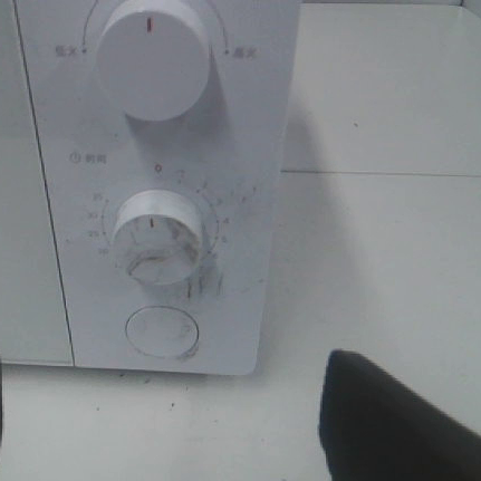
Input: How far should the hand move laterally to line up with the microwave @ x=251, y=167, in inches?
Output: right 1.4
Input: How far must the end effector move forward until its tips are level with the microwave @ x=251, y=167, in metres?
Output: 0.110
